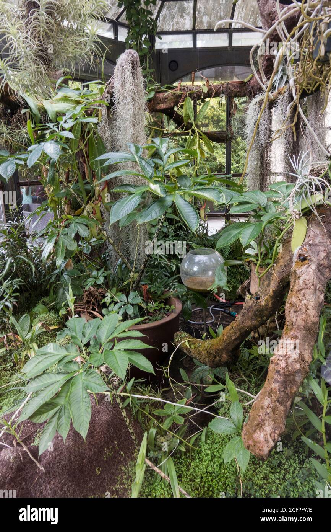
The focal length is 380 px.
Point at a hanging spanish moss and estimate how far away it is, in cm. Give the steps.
Pixel: (118, 139)
Endpoints: (126, 50), (129, 259)
Size in the image = √((129 − 126)² + (259 − 50)²) = 209 px
Real size ≈ 124.6 cm
Depth = focal length × real size / size in the image = 380 × 124.6 / 209 = 226.5 cm
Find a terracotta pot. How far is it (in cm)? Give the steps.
Pixel: (158, 339)
Endpoints: (140, 377), (176, 297)
Size in the image = √((176 − 140)² + (377 − 297)²) = 88 px
Real size ≈ 45.0 cm
Depth = focal length × real size / size in the image = 380 × 45.0 / 88 = 194.3 cm
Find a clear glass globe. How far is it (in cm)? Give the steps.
Pixel: (200, 268)
Endpoints: (189, 288), (211, 249)
Size in the image = √((211 − 189)² + (288 − 249)²) = 45 px
Real size ≈ 20.5 cm
Depth = focal length × real size / size in the image = 380 × 20.5 / 45 = 173.1 cm
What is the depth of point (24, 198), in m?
3.183
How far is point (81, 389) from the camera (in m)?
1.077
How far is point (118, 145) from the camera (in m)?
2.308
